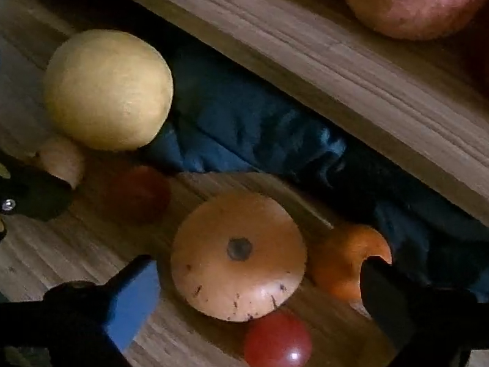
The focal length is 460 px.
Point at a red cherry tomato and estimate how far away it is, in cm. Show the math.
Position in the image: (276, 343)
Endpoints: (242, 349), (312, 339)
Size in pixels = √((312 - 242)² + (349 - 339)²) = 71 px
Real size ≈ 2.4 cm
Distance from the camera = focal length × real size / size in pixels = 460 × 2.4 / 71 = 15.5 cm
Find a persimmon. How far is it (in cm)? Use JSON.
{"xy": [238, 255], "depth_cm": 14.6}
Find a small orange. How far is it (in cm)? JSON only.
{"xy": [346, 260], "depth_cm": 16.6}
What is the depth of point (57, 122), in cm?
18.1
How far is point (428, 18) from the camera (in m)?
0.15
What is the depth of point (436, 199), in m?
0.16
